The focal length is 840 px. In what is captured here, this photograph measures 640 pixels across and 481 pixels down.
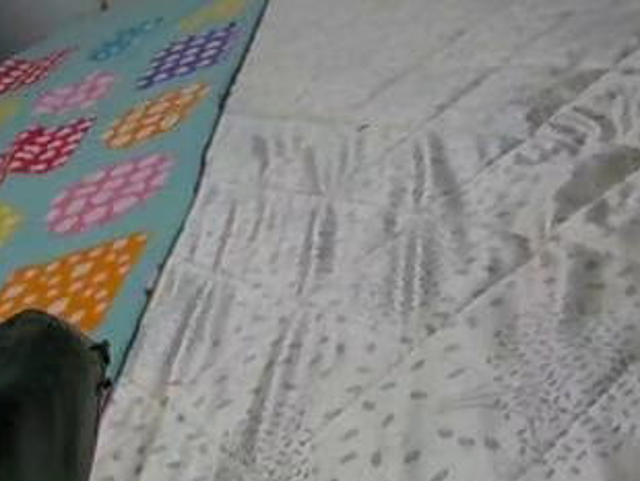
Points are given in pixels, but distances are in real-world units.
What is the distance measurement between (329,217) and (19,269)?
0.948 feet

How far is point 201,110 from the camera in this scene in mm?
862

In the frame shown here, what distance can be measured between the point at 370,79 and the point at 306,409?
431 mm

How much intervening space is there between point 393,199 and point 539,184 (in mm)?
98

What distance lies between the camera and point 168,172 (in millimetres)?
761

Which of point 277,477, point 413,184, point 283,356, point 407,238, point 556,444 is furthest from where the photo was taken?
point 413,184

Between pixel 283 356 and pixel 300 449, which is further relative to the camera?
pixel 283 356

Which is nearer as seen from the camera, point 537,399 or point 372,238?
point 537,399

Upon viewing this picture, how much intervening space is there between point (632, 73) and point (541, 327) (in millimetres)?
269

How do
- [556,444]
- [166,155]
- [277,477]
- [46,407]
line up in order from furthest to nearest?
[166,155]
[277,477]
[556,444]
[46,407]

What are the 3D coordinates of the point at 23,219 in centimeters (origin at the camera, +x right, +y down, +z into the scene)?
(-27.8, -1.8, 79.4)

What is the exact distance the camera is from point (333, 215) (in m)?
0.576

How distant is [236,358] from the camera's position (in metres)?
0.470

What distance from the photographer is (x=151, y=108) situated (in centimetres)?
93.3

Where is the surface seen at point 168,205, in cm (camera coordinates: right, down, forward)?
(-12.5, -2.7, 69.8)

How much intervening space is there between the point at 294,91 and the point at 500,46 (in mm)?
201

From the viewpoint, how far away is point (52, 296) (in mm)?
634

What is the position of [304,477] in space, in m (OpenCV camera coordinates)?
(-0.007, 0.106, 0.367)

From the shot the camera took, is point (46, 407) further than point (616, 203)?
No

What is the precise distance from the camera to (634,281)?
0.399 meters

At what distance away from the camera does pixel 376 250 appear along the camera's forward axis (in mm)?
512

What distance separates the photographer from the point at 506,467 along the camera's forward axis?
0.331m
